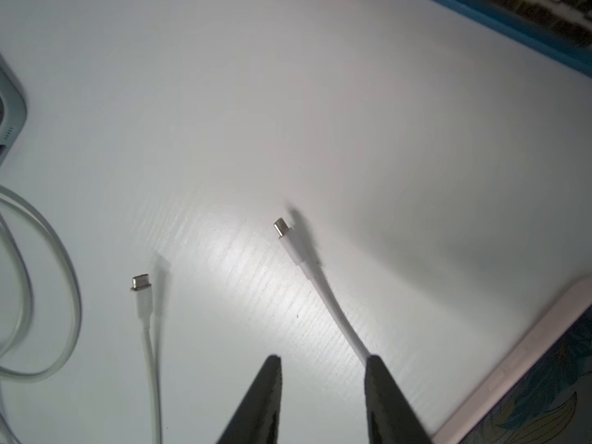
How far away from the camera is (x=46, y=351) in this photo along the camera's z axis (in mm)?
233

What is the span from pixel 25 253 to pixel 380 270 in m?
0.253

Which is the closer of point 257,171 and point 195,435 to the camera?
point 257,171

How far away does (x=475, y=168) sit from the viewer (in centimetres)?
11.6

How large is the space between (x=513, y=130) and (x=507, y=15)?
1.63 inches

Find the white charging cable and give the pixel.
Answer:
(318, 283)

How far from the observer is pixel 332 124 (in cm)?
13.3

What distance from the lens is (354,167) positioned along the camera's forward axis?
0.437 ft

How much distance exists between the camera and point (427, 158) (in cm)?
12.2

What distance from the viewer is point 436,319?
5.21 inches

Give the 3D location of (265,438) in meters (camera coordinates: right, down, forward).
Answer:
(-0.007, 0.052, 0.075)

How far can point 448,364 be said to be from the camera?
0.134m

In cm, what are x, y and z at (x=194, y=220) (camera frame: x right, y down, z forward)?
(-5.8, -0.1, 16.9)

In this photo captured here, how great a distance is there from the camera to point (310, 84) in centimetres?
13.4

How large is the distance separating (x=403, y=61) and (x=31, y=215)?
10.21 inches

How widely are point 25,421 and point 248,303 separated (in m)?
0.241

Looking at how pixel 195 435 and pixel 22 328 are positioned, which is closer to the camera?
pixel 195 435

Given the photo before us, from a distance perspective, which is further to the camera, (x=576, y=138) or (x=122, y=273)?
(x=122, y=273)
